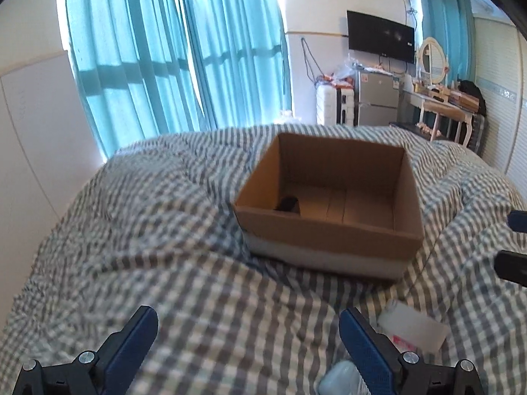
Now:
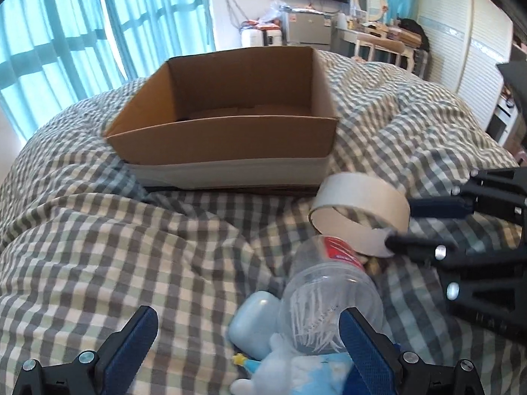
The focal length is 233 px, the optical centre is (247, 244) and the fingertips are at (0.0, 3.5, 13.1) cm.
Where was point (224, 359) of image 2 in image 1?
out of view
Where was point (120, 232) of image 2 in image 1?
[247, 300]
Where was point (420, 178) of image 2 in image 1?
[471, 280]
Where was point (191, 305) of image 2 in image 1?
[297, 365]
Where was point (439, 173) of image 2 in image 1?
[485, 277]
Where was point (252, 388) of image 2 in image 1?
out of view
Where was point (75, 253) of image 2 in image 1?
[207, 310]
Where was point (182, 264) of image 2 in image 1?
[291, 332]
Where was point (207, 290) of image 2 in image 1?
[307, 355]
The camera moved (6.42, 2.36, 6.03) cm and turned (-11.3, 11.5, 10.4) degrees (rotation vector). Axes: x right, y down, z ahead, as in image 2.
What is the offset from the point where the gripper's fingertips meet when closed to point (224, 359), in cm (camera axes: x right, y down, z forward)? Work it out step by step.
Same point in image 1: out of view, so can't triangulate
Depth by eye ≈ 14.5 cm
Right of the camera ≈ -1.6 cm
Down from the camera ≈ 7.8 cm
Offset = (right, down, depth) - fingertips = (-1.6, 7.8, 14.5) - (0.0, 3.5, 13.1) = (-1.6, 4.3, 1.4) cm
Between the fingers? no
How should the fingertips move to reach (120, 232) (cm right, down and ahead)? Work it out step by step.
Same point in image 1: (247, 300)
Lens distortion: too large to triangulate
Depth by eye ≈ 17.2 cm
Right of the camera ≈ -10.5 cm
Down from the camera ≈ -1.0 cm
Offset = (right, down, depth) - fingertips = (-10.5, -1.0, 17.2) - (0.0, 3.5, 13.1) = (-10.5, -4.5, 4.1) cm
Between the fingers? no
